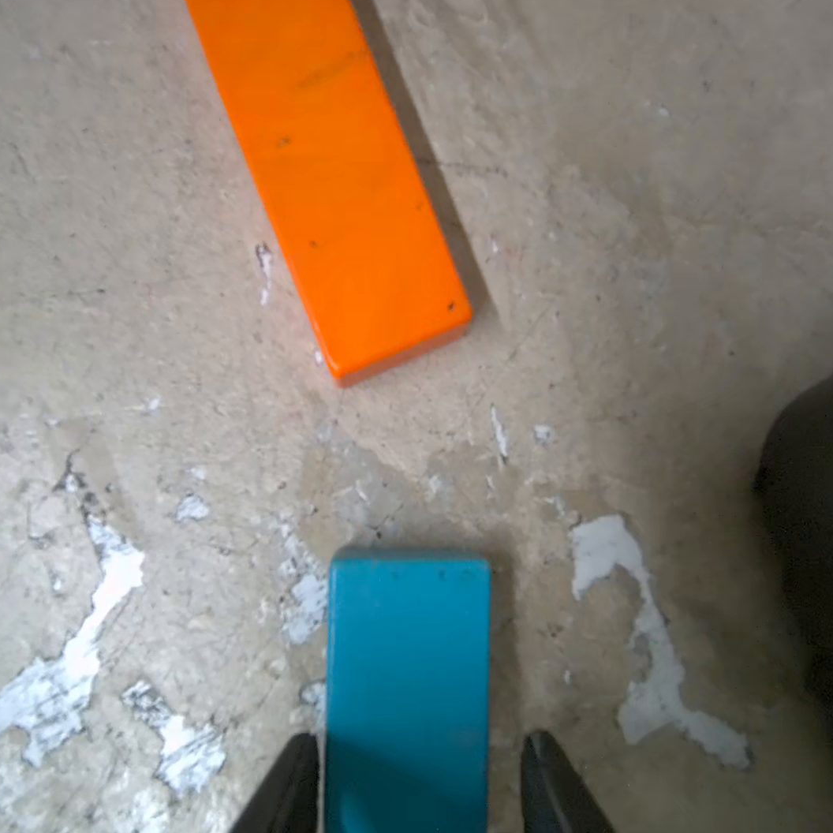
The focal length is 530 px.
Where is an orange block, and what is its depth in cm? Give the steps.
Location: (282, 39)
Edges: (258, 189), (402, 132)
Size in the image = √((402 − 258)² + (189 − 132)²) = 155 px
True size ≈ 2.8 cm
Depth = focal length × true size / size in the image = 530 × 2.8 / 155 = 9.6 cm
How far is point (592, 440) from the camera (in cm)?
11.6
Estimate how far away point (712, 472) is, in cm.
11.9
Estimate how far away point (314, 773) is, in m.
0.092
